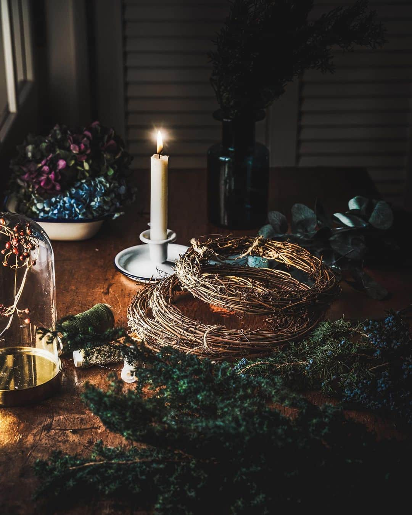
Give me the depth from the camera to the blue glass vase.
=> Seen from the camera, the blue glass vase lies at a depth of 136 centimeters.
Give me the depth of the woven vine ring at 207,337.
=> Seen from the camera, the woven vine ring at 207,337 lies at a depth of 98 centimeters.
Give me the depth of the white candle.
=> Seen from the camera, the white candle lies at a depth of 116 centimeters.
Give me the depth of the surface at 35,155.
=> Seen from the camera, the surface at 35,155 lies at a depth of 131 centimeters.
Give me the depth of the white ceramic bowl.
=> Seen from the camera, the white ceramic bowl lies at a depth of 131 centimeters.
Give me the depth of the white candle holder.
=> Seen from the camera, the white candle holder lies at a depth of 125 centimeters.
